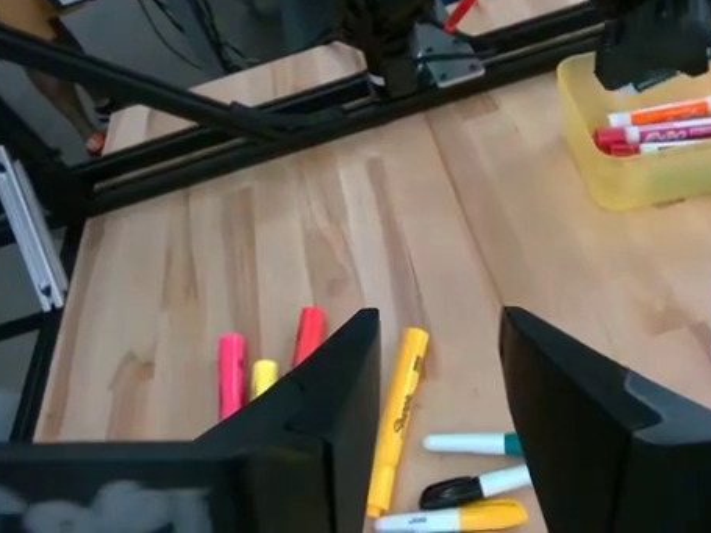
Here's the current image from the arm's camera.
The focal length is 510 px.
- With a barrier placed midway between the pink highlighter located at (233, 339) and the yellow highlighter located at (396, 414), which side of it in the image, left or right, would the arm reach to grab the pink highlighter located at (233, 339)?
[A] left
[B] right
- [A] left
- Should I advise someone starting from the yellow highlighter located at (396, 414) to search to the left in the image for the pink highlighter located at (233, 339)?
[A] yes
[B] no
- [A] yes
